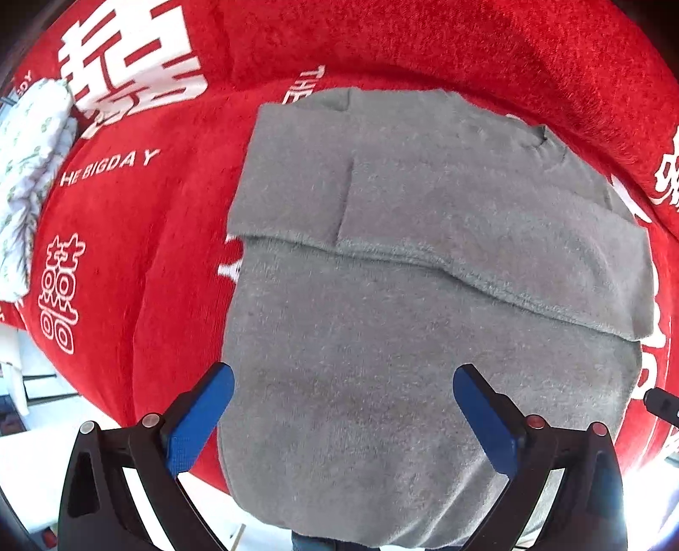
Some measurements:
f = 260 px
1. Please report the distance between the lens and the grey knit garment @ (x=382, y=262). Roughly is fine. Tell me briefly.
In camera coordinates, the grey knit garment @ (x=382, y=262) has a depth of 186 millimetres.
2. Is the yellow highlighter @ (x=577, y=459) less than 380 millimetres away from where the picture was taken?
I don't see the yellow highlighter anywhere in the frame.
